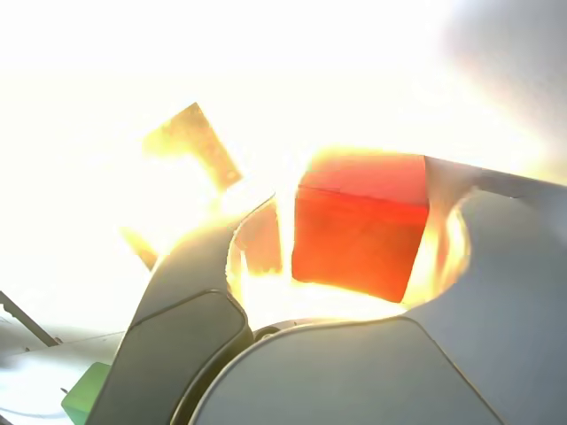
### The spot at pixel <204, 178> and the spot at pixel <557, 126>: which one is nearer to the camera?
spot at pixel <557, 126>

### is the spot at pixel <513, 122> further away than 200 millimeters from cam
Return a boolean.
False

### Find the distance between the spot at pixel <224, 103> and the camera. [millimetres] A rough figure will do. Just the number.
143

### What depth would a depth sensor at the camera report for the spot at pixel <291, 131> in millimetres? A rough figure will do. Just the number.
141

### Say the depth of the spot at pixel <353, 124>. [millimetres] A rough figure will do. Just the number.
132

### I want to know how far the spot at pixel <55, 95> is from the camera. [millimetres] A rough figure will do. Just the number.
166

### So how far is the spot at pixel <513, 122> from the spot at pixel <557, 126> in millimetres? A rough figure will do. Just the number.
13

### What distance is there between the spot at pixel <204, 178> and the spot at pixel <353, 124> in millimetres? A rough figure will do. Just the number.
75

